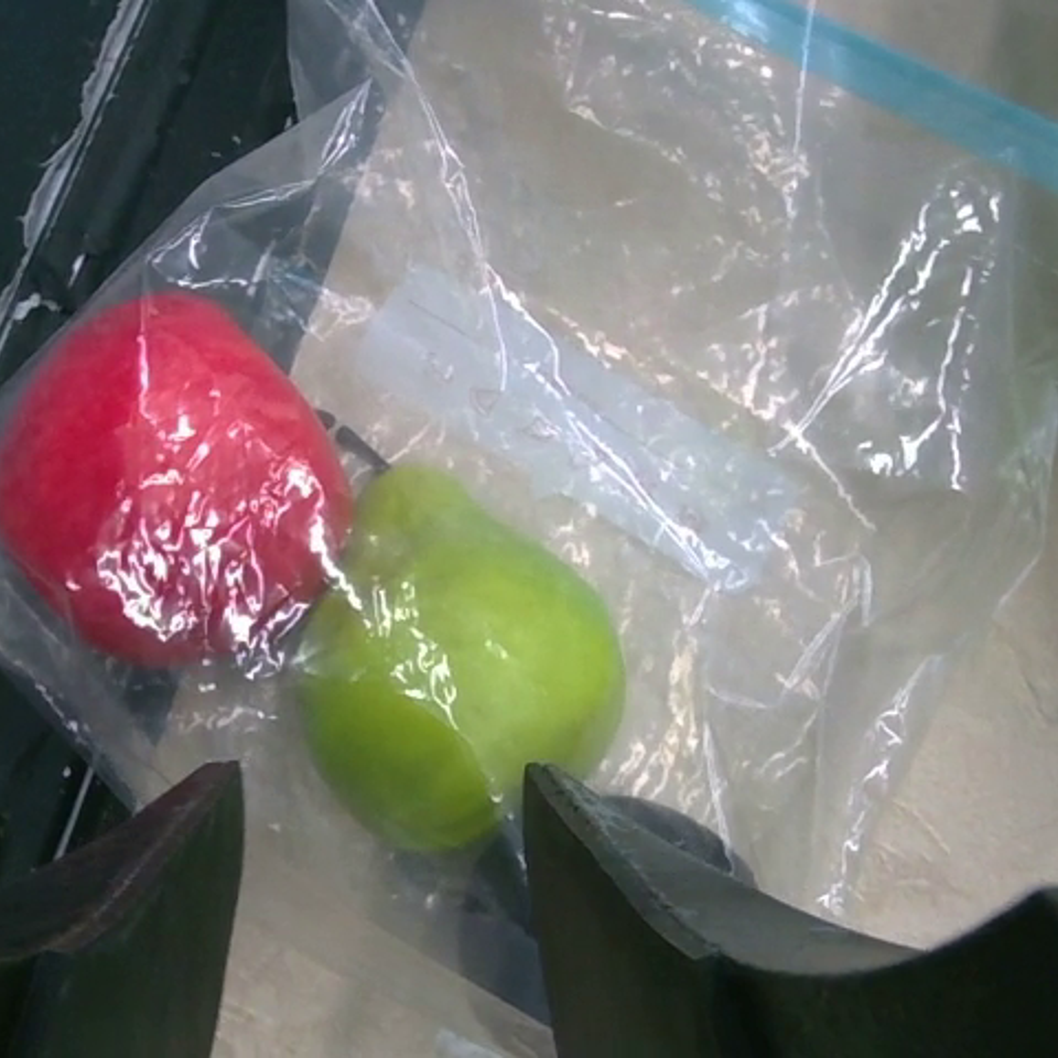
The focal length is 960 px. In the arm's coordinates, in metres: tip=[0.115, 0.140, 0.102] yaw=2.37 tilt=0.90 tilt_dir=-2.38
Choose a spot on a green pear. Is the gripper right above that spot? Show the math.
Green pear: pixel (459, 662)
Going straight down, the gripper lands at: (373, 761)
Error right in the picture: about 0.017 m
Error up in the picture: about 0.019 m
Picture right, in the arm's axes = (cos(yaw), sin(yaw)) = (cos(2.37), sin(2.37)) = (-0.717, 0.697)
Picture up, in the arm's axes = (-sin(yaw), cos(yaw)) = (-0.697, -0.717)
Move = error right * picture right + error up * picture up = 0.017 * (-0.717, 0.697) + 0.019 * (-0.697, -0.717) = (-0.025, -0.002) m
Goal = tip + move = (0.115, 0.140) + (-0.025, -0.002) = (0.090, 0.138) m
Distance to move = sqrt((-0.025)^2 + (-0.002)^2) = 0.025 m
Lined up (within 0.02 m)? 0.025 >= 0.02, so no
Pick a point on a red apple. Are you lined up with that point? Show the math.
Red apple: pixel (168, 483)
Going straight down, the gripper lands at: (373, 761)
Error right in the picture: about -0.038 m
Error up in the picture: about 0.052 m
Picture right, in the arm's axes = (cos(yaw), sin(yaw)) = (cos(2.37), sin(2.37)) = (-0.717, 0.697)
Picture up, in the arm's axes = (-sin(yaw), cos(yaw)) = (-0.697, -0.717)
Move = error right * picture right + error up * picture up = -0.038 * (-0.717, 0.697) + 0.052 * (-0.697, -0.717) = (-0.009, -0.064) m
Goal = tip + move = (0.115, 0.140) + (-0.009, -0.064) = (0.106, 0.076) m
Distance to move = sqrt((-0.009)^2 + (-0.064)^2) = 0.065 m
Lined up (within 0.02 m)? 0.065 >= 0.02, so no
